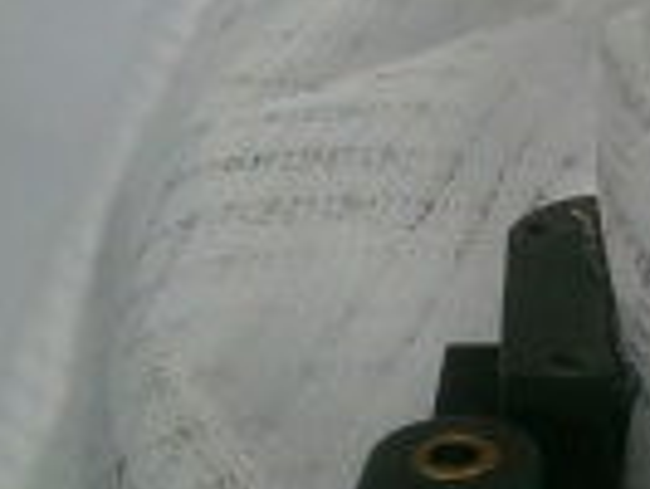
How far is pixel 75,198 from me, looking through this camera? Answer in centimetres. Return JSON. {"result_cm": 25.7}
Would you say pixel 70,36 sits under 20 cm away from the camera? Return JSON. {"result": false}
depth of pixel 61,61
Answer in centimetres. Return JSON. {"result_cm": 28.3}
Checking: how far is pixel 100,276 from my camera right now? Answer in centimetres. Return JSON. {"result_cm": 24.0}
Is pixel 85,17 located more distant from the camera compared to pixel 447,466? Return JSON. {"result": true}
If you stretched a string from pixel 85,17 straight to pixel 61,61, how long would it be? Answer in centimetres. Return JSON. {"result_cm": 1.4}
How far are pixel 12,408 and pixel 75,198 from each other? Answer in centimetres. Return JSON. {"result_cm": 5.0}
What distance separates pixel 70,36 from pixel 447,466? Answer in centimetres. Return JSON. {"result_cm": 23.2}
